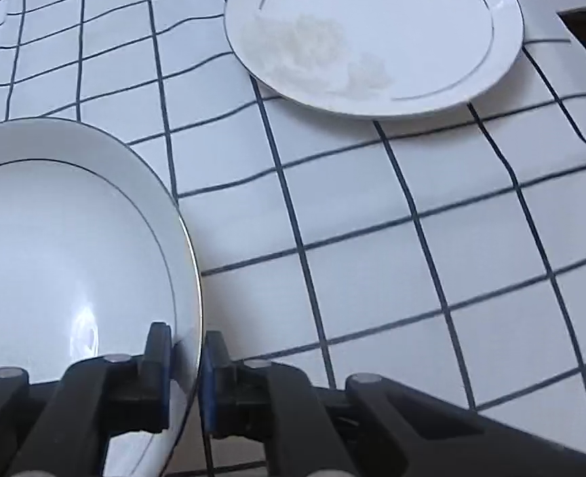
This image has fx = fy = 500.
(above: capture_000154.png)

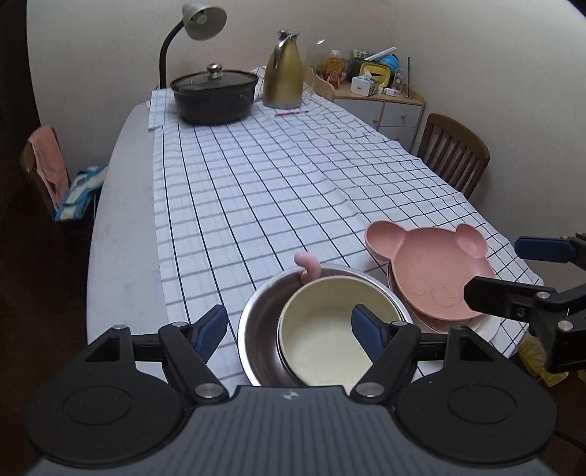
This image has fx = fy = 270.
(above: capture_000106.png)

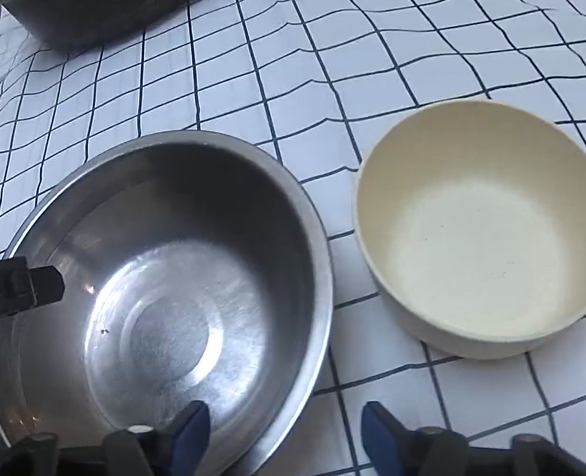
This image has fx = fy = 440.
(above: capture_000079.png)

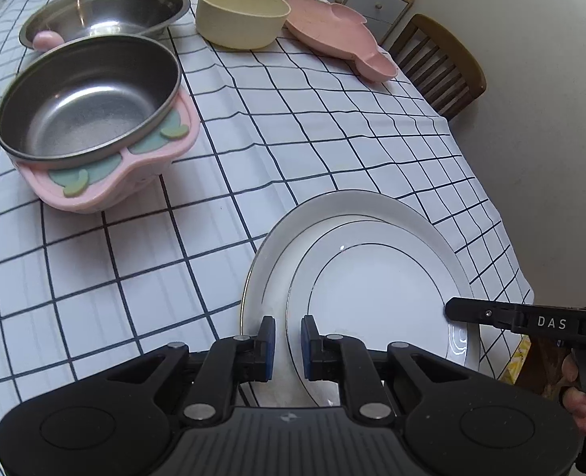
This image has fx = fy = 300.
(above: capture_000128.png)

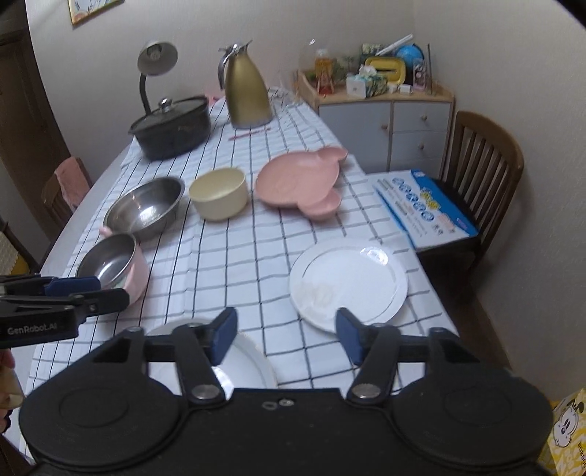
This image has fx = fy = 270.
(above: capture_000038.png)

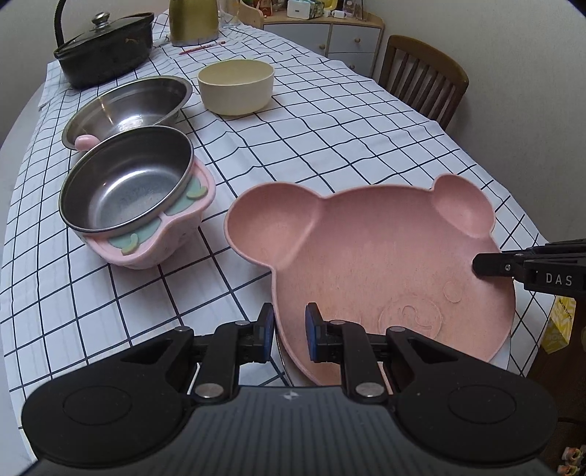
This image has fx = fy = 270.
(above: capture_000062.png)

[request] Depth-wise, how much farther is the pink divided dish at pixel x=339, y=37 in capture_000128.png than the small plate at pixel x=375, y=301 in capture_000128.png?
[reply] Depth difference is 21.0 centimetres.
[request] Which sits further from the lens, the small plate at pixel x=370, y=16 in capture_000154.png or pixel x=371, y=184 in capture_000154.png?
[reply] The small plate at pixel x=370, y=16 in capture_000154.png is the farther one.
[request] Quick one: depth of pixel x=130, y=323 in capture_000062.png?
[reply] 19.0 centimetres from the camera.
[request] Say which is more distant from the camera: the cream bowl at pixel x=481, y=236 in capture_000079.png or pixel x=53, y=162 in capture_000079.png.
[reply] Looks like pixel x=53, y=162 in capture_000079.png.
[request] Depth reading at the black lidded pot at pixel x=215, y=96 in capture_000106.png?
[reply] Approximately 64.8 centimetres.
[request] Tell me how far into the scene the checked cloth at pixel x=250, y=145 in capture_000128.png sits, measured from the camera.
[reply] I'd estimate 24.4 centimetres.
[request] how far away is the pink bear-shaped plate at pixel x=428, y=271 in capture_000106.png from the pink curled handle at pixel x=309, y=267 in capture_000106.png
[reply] Looks like 20.8 centimetres.
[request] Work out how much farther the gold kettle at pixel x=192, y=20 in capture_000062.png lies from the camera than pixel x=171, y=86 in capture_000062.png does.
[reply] By about 18.7 centimetres.
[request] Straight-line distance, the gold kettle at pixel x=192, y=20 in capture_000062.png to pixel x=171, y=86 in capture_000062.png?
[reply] Close to 41.9 centimetres.
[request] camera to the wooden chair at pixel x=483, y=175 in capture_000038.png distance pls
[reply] Depth: 79.6 centimetres.
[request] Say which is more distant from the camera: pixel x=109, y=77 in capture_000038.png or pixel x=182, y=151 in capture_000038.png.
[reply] Pixel x=109, y=77 in capture_000038.png, I'd say.
